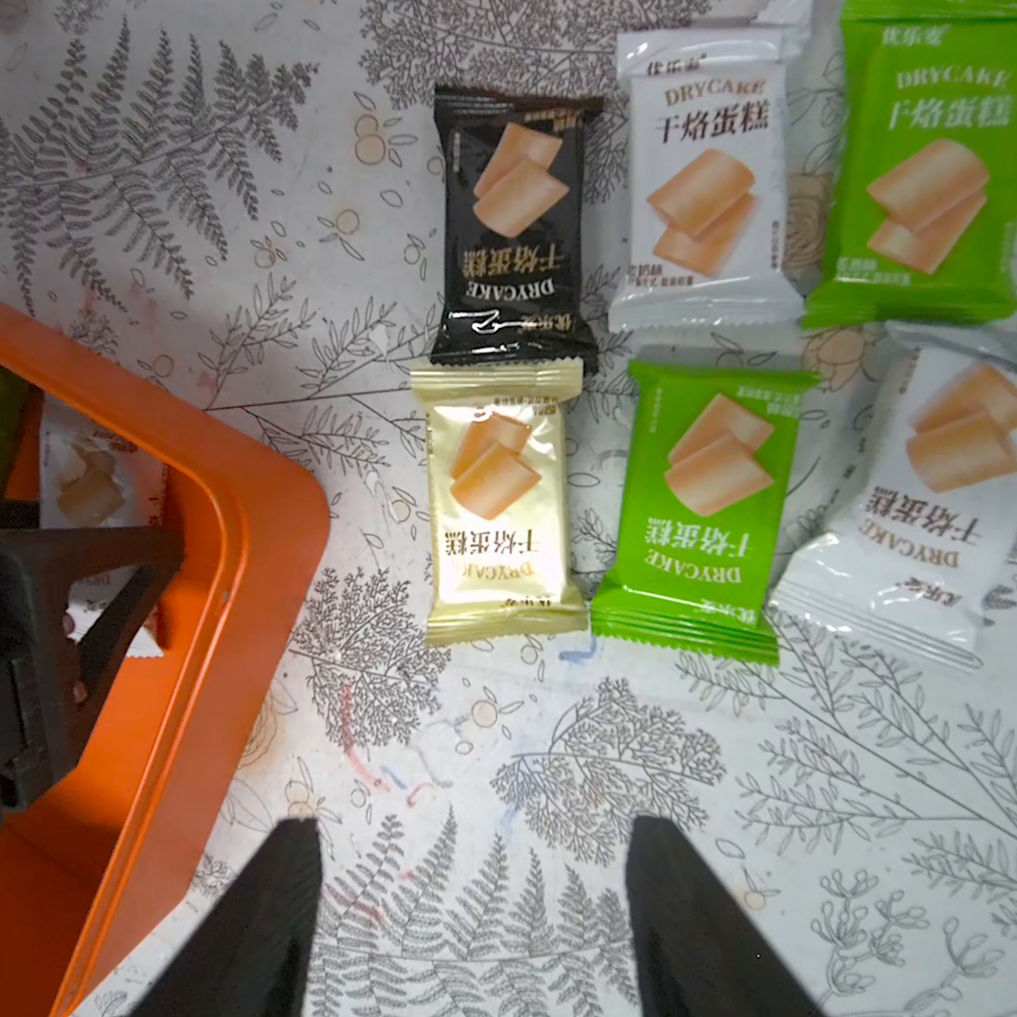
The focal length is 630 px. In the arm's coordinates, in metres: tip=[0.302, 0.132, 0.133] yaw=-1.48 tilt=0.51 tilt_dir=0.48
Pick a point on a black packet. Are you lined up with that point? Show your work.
Black packet: pixel (510, 279)
Spot straight below the gripper: (552, 659)
Error right in the image ~ -0.011 m
Error up in the image ~ 0.112 m
Image right, in the arm's axes = (cos(yaw), sin(yaw)) = (cos(-1.48), sin(-1.48)) = (0.091, -0.996)
Image up, in the arm's axes = (-sin(yaw), cos(yaw)) = (0.996, 0.091)
Move = error right * image right + error up * image up = -0.011 * (0.091, -0.996) + 0.112 * (0.996, 0.091) = (0.111, 0.021) m
Goal = tip + move = (0.302, 0.132) + (0.111, 0.021) = (0.413, 0.153) m
Length of the move = sqrt(0.111**2 + 0.021**2) = 0.113 m
Lined up (within 0.02 m)? 0.113 >= 0.02, so no
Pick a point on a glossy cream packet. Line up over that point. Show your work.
Glossy cream packet: pixel (503, 590)
Spot straight below the gripper: (552, 659)
Error right in the image ~ -0.014 m
Error up in the image ~ 0.022 m
Image right, in the arm's axes = (cos(yaw), sin(yaw)) = (cos(-1.48), sin(-1.48)) = (0.091, -0.996)
Image up, in the arm's axes = (-sin(yaw), cos(yaw)) = (0.996, 0.091)
Move = error right * image right + error up * image up = -0.014 * (0.091, -0.996) + 0.022 * (0.996, 0.091) = (0.021, 0.016) m
Goal = tip + move = (0.302, 0.132) + (0.021, 0.016) = (0.323, 0.148) m
Length of the move = sqrt(0.021**2 + 0.016**2) = 0.026 m
Already lined up (within 0.02 m)? 0.026 >= 0.02, so no
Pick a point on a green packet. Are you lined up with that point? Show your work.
Green packet: pixel (683, 590)
Spot straight below the gripper: (552, 659)
Error right in the image ~ 0.040 m
Error up in the image ~ 0.024 m
Image right, in the arm's axes = (cos(yaw), sin(yaw)) = (cos(-1.48), sin(-1.48)) = (0.091, -0.996)
Image up, in the arm's axes = (-sin(yaw), cos(yaw)) = (0.996, 0.091)
Move = error right * image right + error up * image up = 0.040 * (0.091, -0.996) + 0.024 * (0.996, 0.091) = (0.028, -0.038) m
Goal = tip + move = (0.302, 0.132) + (0.028, -0.038) = (0.330, 0.094) m
Length of the move = sqrt(0.028**2 + (-0.038)**2) = 0.047 m
Lined up (within 0.02 m)? 0.047 >= 0.02, so no
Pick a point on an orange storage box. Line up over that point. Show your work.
Orange storage box: pixel (19, 927)
Spot straight below the gripper: (552, 659)
Error right in the image ~ -0.189 m
Error up in the image ~ -0.095 m
Image right, in the arm's axes = (cos(yaw), sin(yaw)) = (cos(-1.48), sin(-1.48)) = (0.091, -0.996)
Image up, in the arm's axes = (-sin(yaw), cos(yaw)) = (0.996, 0.091)
Move = error right * image right + error up * image up = -0.189 * (0.091, -0.996) + (-0.095) * (0.996, 0.091) = (-0.112, 0.180) m
Goal = tip + move = (0.302, 0.132) + (-0.112, 0.180) = (0.190, 0.312) m
Length of the move = sqrt((-0.112)**2 + 0.180**2) = 0.212 m
Already lined up (within 0.02 m)? 0.212 >= 0.02, so no
